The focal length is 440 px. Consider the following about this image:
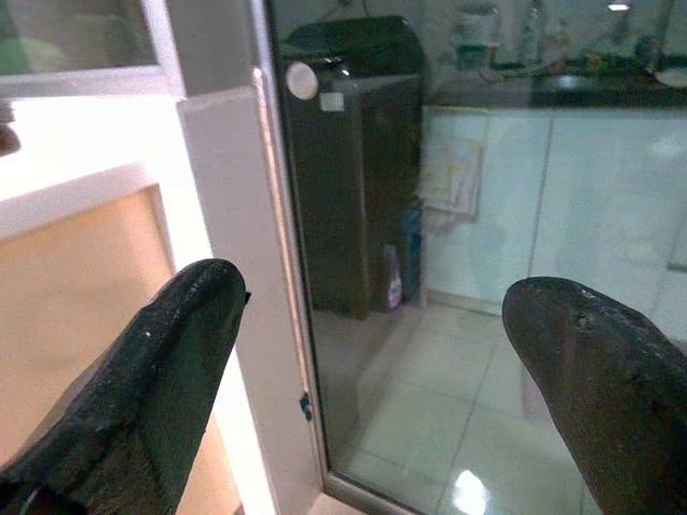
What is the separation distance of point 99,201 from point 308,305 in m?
0.40

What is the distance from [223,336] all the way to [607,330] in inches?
2.77

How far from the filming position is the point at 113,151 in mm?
528

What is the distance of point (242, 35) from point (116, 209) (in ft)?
0.89

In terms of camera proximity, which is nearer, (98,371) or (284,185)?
(98,371)

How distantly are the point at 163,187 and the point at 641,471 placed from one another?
548 millimetres

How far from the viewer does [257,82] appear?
0.59 meters

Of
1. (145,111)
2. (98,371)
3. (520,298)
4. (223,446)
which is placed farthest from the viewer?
(223,446)

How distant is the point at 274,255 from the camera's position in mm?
709

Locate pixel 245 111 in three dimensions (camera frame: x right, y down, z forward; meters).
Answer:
(-0.136, -0.193, 0.590)

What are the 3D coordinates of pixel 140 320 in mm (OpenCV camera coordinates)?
(-34, 11, 71)

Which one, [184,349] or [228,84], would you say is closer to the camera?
[184,349]

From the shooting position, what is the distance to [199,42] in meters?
0.51

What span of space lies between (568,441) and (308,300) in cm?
71.7

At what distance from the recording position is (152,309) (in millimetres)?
74

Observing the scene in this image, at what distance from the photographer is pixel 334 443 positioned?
935 mm

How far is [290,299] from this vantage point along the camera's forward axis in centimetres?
77.1

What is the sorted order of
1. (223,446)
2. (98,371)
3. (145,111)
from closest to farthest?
1. (98,371)
2. (145,111)
3. (223,446)

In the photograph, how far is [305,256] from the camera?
2.468ft

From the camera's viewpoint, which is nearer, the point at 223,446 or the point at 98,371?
the point at 98,371

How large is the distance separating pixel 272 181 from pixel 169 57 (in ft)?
0.75

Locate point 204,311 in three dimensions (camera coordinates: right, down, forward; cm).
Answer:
(-2.6, 1.1, 7.9)

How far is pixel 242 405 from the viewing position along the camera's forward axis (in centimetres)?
69.2
